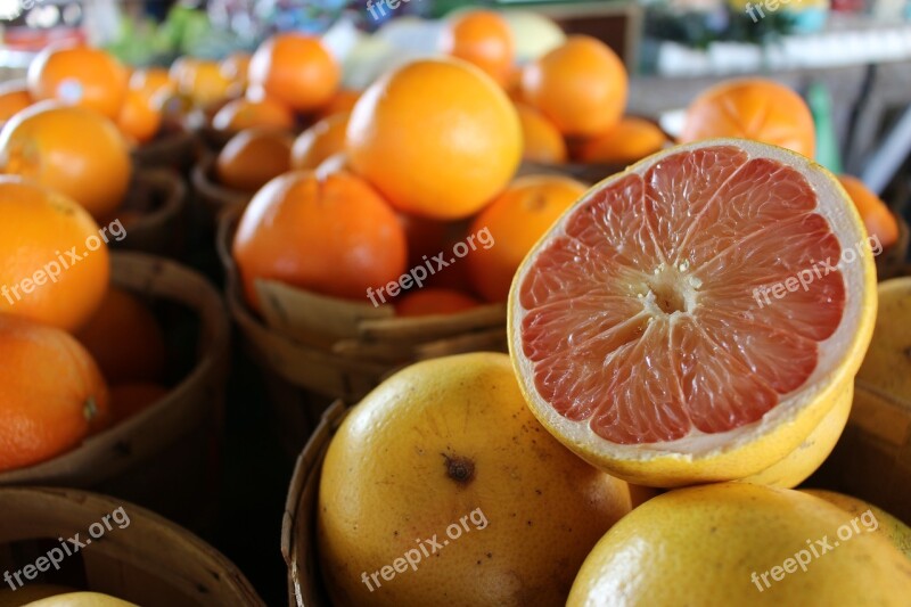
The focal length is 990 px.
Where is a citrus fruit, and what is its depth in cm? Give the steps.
Position in the image: (697, 313)
Edges: (536, 412), (854, 214)
Apparent size = √((854 − 536)² + (412 − 214)²) = 375 px
Real size ≈ 11.0 cm
Distance from the camera = focal length × real size / apparent size = 990 × 11.0 / 375 = 29.0 cm
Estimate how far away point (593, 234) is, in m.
0.322
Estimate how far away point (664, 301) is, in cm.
30.4
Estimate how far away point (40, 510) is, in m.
0.364
